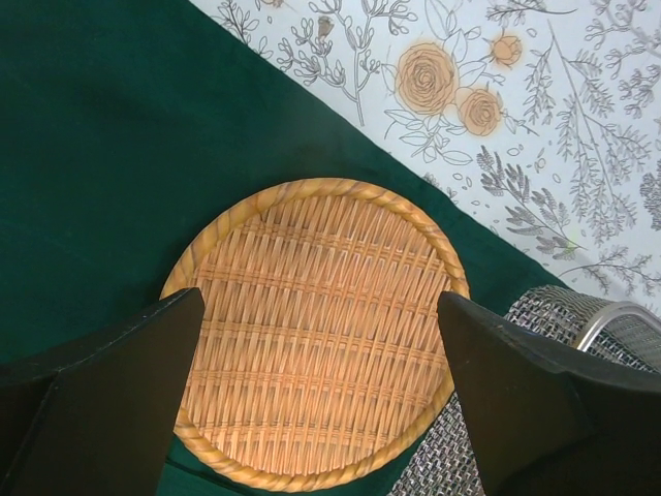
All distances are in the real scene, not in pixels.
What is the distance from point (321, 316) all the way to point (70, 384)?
0.525 ft

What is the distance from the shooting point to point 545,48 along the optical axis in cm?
24.6

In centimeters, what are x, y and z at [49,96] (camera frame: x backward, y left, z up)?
(-18.2, 12.4, 7.1)

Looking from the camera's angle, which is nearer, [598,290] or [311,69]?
[311,69]

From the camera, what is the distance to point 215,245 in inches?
7.60

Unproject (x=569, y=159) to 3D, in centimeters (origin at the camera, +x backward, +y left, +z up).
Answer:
(-26.5, -16.4, 6.1)

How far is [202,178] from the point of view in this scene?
0.205m

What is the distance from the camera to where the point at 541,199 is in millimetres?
265

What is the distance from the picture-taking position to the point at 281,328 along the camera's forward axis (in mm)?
221

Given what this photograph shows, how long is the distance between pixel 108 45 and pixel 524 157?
0.240 m

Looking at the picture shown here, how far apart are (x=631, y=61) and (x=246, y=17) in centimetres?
25.0

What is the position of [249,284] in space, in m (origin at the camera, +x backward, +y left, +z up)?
(-0.209, 0.038, -0.017)

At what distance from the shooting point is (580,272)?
11.25 inches

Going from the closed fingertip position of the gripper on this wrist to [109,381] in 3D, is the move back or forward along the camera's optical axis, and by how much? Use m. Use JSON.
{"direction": "back", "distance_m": 0.063}

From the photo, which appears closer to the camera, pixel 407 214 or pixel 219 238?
pixel 219 238

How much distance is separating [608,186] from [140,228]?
0.302 m

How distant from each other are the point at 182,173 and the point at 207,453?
0.475 feet

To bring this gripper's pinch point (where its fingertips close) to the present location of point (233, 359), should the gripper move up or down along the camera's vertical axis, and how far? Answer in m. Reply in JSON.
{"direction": "down", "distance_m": 0.039}

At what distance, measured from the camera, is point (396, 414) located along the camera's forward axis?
0.244 metres

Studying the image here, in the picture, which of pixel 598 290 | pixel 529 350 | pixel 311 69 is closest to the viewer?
pixel 529 350

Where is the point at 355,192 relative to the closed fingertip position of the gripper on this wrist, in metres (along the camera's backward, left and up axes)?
(-0.056, -0.018, 0.048)

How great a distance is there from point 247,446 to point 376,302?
10.7 cm

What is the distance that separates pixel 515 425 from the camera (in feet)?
0.298

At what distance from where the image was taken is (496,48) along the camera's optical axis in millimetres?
237

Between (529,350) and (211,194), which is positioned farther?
(211,194)

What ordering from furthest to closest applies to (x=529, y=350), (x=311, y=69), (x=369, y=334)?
(x=369, y=334) > (x=311, y=69) > (x=529, y=350)

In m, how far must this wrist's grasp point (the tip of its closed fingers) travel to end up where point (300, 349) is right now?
0.086
